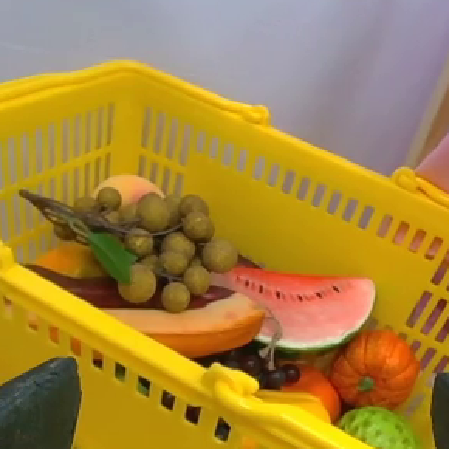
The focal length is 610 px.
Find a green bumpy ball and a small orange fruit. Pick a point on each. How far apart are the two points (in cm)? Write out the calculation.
Green bumpy ball: pixel (381, 432), depth ≈ 49.9 cm
Small orange fruit: pixel (373, 366), depth ≈ 53.1 cm
Gap in the image plane ≈ 5.2 cm
Depth gap = 53.1 - 49.9 = 3.2 cm
Distance = sqrt(gap in the image plane^2 + depth gap^2) = sqrt(5.2^2 + 3.2^2) = 6.1 cm
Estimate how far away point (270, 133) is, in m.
0.541
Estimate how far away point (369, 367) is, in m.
0.532
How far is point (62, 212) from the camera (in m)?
0.417
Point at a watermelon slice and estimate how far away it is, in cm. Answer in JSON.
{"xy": [308, 307], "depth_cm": 52.1}
